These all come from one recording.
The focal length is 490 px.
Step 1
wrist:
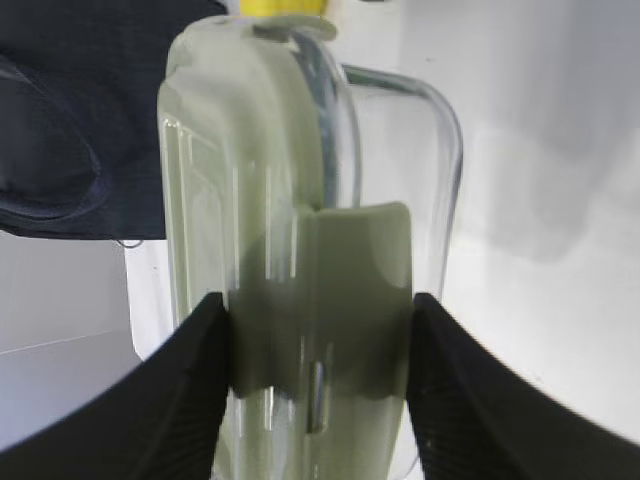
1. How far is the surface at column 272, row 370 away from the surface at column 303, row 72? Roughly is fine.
roughly 6 cm
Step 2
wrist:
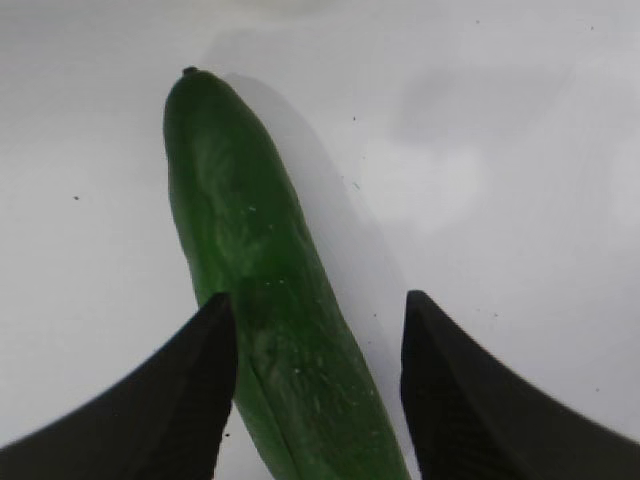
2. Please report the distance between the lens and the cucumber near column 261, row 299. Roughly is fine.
Approximately 14 cm.
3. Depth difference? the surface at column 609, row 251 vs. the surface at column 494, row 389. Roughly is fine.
It's 17 cm farther away.
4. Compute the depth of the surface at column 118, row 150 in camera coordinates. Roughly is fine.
Somewhere near 16 cm.
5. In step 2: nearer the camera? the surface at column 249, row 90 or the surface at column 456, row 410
Should be the surface at column 456, row 410.
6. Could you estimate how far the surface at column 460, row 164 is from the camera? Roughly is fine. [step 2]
Looks like 21 cm.
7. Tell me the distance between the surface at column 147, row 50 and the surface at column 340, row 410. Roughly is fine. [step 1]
I'd say 35 cm.
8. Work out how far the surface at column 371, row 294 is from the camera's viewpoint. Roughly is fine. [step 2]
I'd say 21 cm.
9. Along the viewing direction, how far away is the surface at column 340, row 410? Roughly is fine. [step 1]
Maybe 10 cm.
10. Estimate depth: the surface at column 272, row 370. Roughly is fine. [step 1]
It's about 11 cm away.
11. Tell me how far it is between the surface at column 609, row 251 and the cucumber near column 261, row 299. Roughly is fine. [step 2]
I get 20 cm.
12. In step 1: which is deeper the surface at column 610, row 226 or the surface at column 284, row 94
The surface at column 610, row 226.
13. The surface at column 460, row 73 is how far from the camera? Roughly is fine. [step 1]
It's about 22 cm away.
